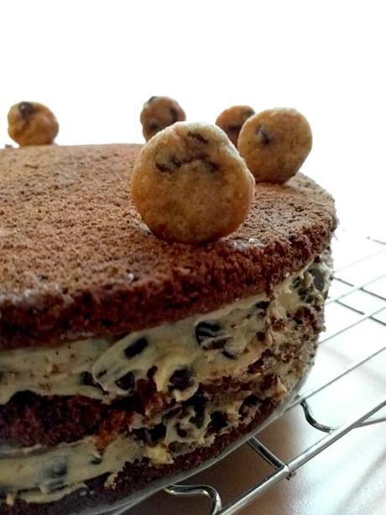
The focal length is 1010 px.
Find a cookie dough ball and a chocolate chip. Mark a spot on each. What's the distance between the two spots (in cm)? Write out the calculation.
Cookie dough ball: pixel (191, 184), depth ≈ 25.6 cm
Chocolate chip: pixel (211, 334), depth ≈ 25.9 cm
Gap in the image plane ≈ 3.9 cm
Depth gap = 25.9 − 25.6 = 0.3 cm
Distance = √(gap in the image plane² + depth gap²) = √(3.9² + 0.3²) = 3.9 cm
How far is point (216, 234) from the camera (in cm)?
26.2
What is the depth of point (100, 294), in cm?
24.2
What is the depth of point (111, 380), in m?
0.251
